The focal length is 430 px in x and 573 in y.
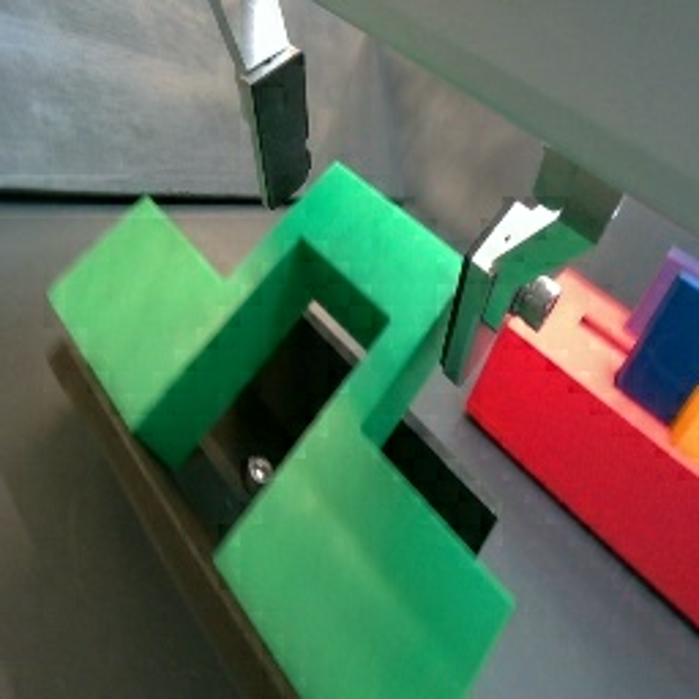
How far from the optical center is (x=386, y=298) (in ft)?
0.44

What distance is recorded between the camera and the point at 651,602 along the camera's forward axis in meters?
0.22

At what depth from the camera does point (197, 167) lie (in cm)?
32.5

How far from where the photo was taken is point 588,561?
0.730ft

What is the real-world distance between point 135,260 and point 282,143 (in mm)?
61

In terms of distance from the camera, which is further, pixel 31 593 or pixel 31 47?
pixel 31 47

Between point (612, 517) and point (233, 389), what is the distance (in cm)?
21.0

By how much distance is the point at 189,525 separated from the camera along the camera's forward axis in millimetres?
114

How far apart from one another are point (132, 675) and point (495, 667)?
124mm

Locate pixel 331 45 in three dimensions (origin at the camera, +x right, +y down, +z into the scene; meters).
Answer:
(-0.012, -0.270, 0.501)

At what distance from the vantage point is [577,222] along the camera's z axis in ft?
0.28

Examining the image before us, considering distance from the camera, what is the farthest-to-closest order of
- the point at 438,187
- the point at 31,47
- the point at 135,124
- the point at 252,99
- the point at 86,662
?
the point at 438,187, the point at 135,124, the point at 31,47, the point at 252,99, the point at 86,662

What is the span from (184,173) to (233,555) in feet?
0.86

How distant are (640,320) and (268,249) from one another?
13.29 inches

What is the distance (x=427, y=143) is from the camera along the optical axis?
1.857 feet

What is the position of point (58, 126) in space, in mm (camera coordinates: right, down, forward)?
(-169, -100, 252)

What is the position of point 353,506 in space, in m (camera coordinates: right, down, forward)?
(0.003, 0.031, 0.110)

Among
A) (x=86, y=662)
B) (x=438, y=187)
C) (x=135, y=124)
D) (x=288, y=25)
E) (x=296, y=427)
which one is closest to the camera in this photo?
(x=86, y=662)

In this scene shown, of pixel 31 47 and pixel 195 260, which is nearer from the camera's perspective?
pixel 195 260

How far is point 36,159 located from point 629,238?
53.4cm

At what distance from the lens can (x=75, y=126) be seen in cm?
25.9

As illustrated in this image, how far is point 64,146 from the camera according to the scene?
0.25 meters
